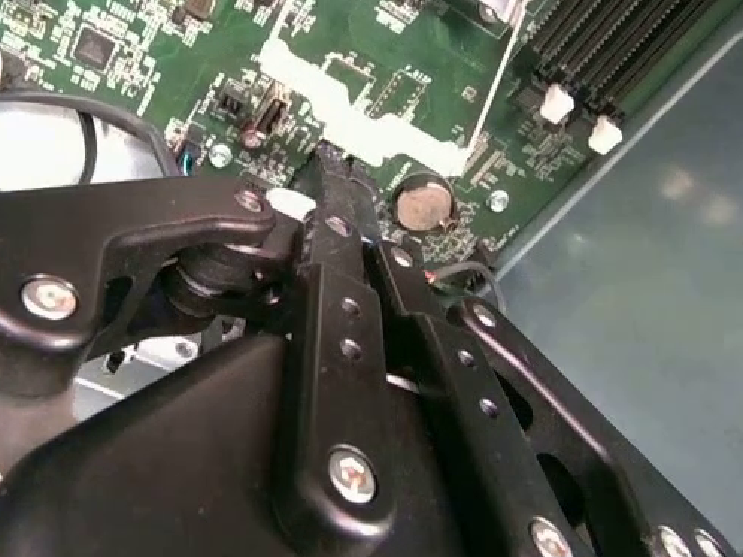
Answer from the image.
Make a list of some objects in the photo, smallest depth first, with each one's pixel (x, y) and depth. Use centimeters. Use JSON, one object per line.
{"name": "black cable", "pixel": [87, 123], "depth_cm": 20.5}
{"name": "black cable", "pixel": [442, 274], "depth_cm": 21.1}

